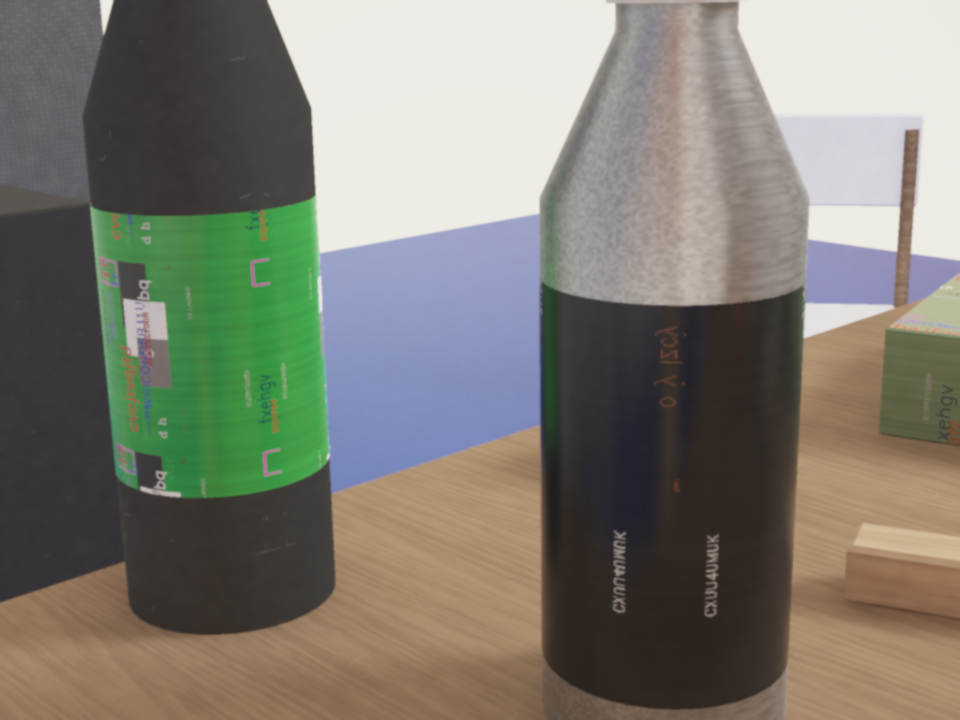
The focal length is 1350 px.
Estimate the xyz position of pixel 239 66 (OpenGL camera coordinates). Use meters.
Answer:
(-0.060, 0.073, -0.336)

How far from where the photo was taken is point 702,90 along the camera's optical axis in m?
0.27

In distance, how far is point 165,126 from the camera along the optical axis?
33.0 centimetres

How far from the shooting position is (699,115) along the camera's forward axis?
0.887ft

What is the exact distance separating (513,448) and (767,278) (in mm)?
244

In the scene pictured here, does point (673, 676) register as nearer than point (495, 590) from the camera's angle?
Yes

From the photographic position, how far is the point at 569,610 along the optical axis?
0.30 metres

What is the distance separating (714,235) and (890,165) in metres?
2.56

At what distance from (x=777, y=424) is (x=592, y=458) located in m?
0.04

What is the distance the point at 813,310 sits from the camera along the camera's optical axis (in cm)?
273.9

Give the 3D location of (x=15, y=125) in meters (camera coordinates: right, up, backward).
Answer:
(-1.114, 0.563, -3.233)

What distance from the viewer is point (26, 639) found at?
1.202 ft

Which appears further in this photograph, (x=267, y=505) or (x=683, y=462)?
(x=267, y=505)

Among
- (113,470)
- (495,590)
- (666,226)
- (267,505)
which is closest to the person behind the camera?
(666,226)

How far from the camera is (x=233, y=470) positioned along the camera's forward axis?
1.166 feet

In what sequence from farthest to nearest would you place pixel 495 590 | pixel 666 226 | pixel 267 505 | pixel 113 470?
pixel 113 470 > pixel 495 590 > pixel 267 505 > pixel 666 226

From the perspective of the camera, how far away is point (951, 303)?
541 millimetres

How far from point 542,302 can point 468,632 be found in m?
0.11

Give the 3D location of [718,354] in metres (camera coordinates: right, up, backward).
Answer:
(0.049, 0.001, -0.275)

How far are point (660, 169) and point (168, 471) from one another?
161 millimetres

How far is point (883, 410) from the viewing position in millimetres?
514

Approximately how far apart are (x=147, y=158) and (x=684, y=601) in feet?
0.55

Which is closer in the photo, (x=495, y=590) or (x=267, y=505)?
(x=267, y=505)
